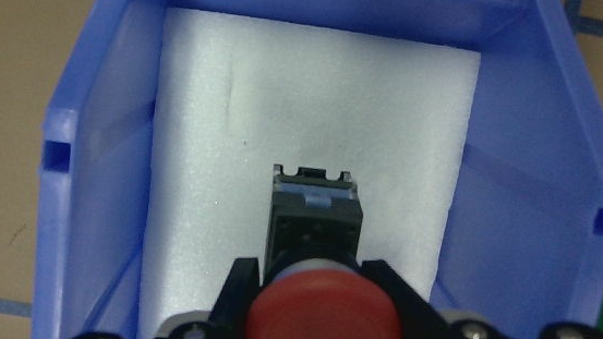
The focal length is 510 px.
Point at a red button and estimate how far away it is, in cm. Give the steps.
Position in the image: (324, 316)
Opposite edges: (248, 317), (398, 317)
Span in pixels = 398 - 248 = 150 px
True span ≈ 3.5 cm
Distance = focal length × true span / span in pixels = 510 × 3.5 / 150 = 11.9 cm
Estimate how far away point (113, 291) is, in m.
0.243
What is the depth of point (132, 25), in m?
0.221
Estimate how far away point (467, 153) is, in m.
0.276
